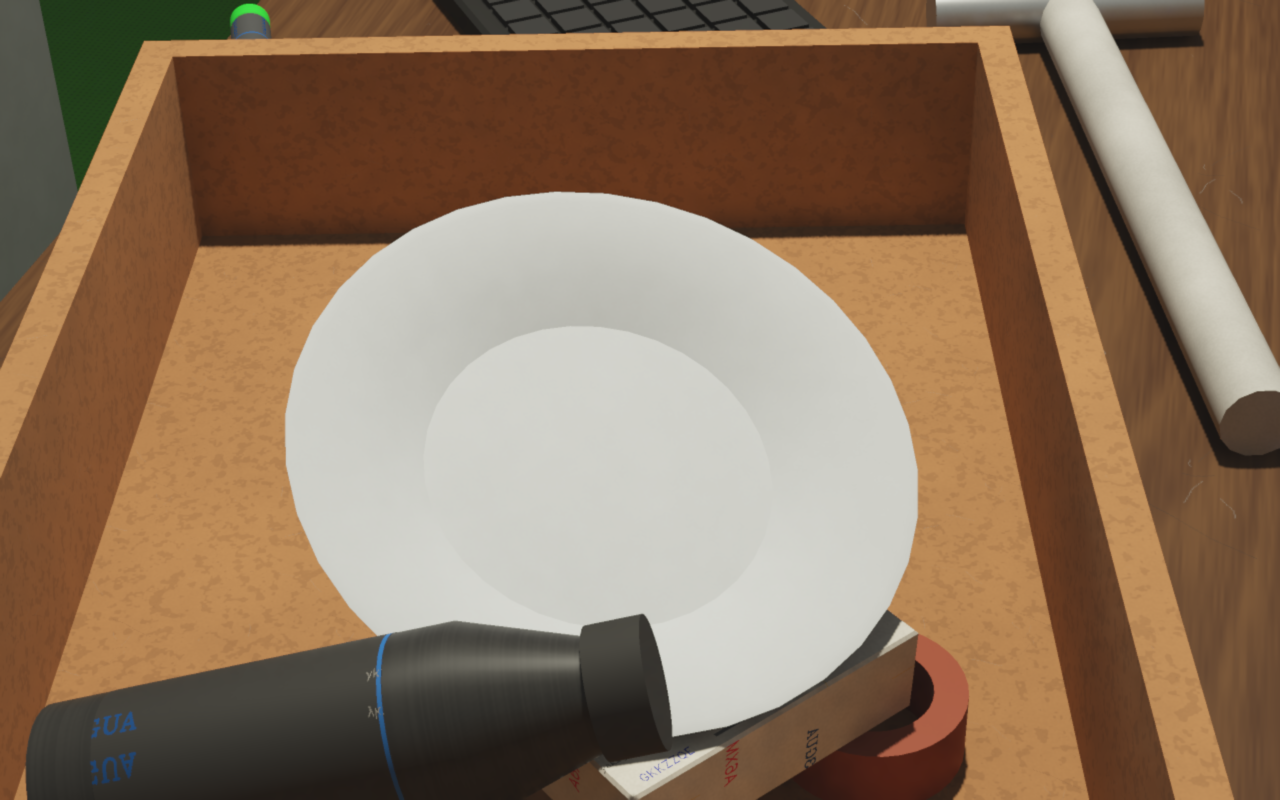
When the plate at column 606, row 444 and the bottle at column 368, row 720 are compared by camera distance, the farther is the plate.
The camera depth at the point at column 709, row 23 is 88.8 centimetres.
The distance from the camera to the point at column 66, row 482 is 61.0 centimetres.
Checking the point at column 411, row 354 against the point at column 200, row 174, the one with less depth is the point at column 411, row 354.
